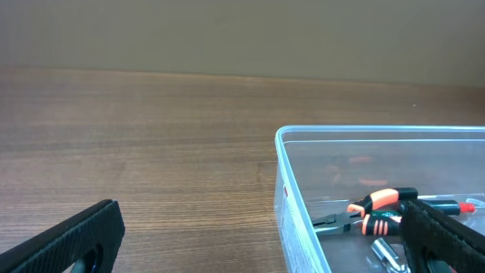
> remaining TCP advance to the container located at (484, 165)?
9 in.
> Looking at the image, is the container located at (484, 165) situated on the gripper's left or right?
Right.
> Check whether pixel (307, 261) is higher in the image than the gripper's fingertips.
No.
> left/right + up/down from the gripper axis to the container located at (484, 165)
11 in right and 6 in down.
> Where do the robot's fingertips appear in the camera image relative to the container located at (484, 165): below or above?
Below.
